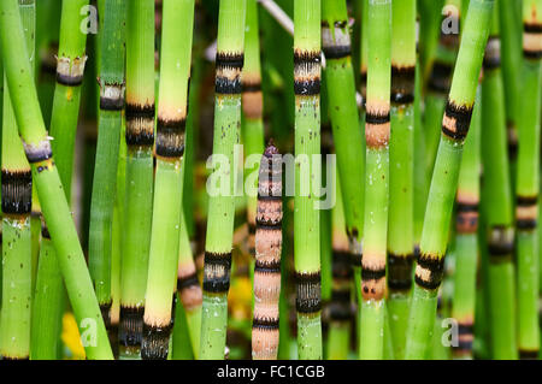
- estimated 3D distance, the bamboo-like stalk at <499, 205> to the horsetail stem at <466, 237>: 0.9 inches
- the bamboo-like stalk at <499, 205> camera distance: 15.3 inches
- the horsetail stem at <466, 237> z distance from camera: 14.7 inches
